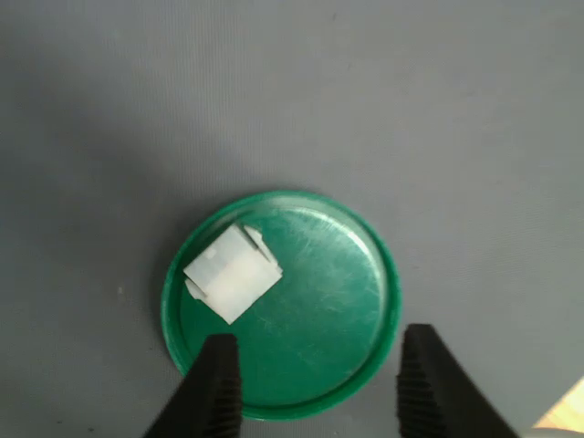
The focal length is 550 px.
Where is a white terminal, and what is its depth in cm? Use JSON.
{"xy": [233, 273], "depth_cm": 18.7}
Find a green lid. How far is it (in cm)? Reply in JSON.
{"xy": [337, 301], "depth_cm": 20.4}
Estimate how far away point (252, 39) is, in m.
0.183
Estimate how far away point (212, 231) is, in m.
0.193
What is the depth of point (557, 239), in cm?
20.9
